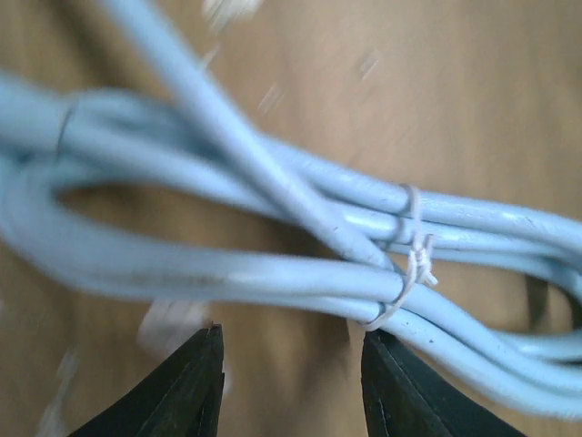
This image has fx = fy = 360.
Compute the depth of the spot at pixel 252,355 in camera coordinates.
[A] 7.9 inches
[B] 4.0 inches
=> [B]
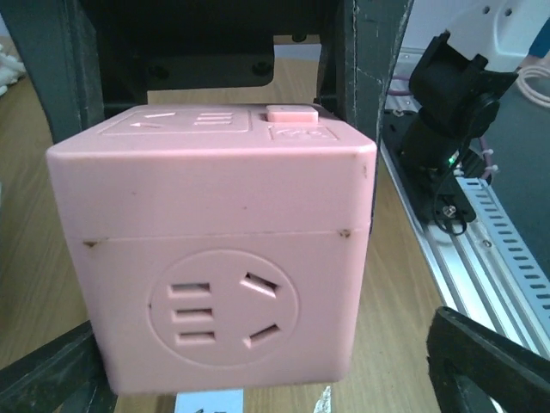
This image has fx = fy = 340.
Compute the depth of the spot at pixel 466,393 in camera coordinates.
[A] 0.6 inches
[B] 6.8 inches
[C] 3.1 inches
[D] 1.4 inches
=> [C]
